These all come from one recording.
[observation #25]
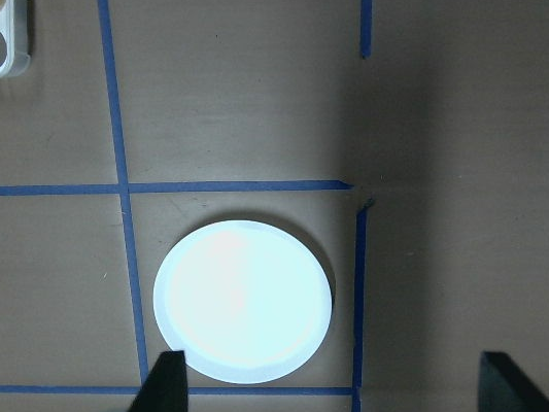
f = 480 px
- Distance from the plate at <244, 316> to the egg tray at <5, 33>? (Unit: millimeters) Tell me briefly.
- It's about 346 millimetres.
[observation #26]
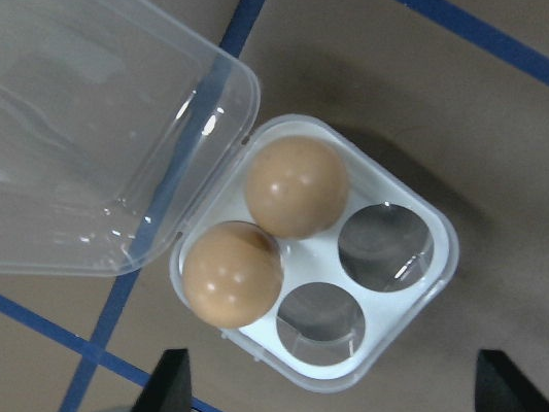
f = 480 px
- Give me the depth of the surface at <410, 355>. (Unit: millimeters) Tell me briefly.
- Its depth is about 245 millimetres.
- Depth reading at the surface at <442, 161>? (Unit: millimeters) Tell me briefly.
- Somewhere near 220 millimetres.
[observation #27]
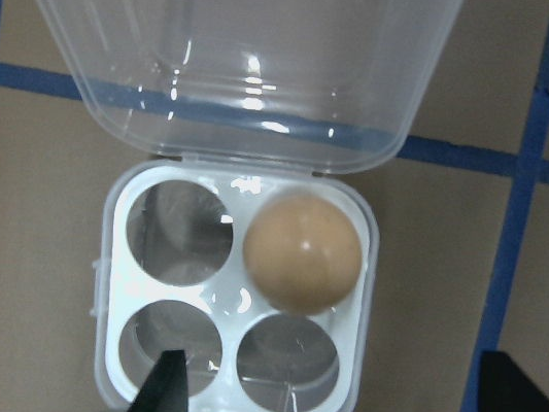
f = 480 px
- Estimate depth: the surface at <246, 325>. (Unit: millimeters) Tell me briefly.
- It's about 186 millimetres away.
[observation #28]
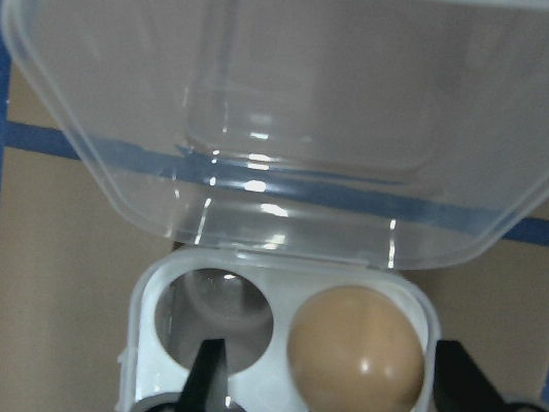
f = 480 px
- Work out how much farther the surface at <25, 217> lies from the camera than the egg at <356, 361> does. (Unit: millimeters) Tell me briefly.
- I'd say 51 millimetres.
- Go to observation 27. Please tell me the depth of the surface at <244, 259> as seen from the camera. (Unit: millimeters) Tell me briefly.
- 169 millimetres or so.
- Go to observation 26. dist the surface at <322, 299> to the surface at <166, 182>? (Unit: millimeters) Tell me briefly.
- They're about 96 millimetres apart.
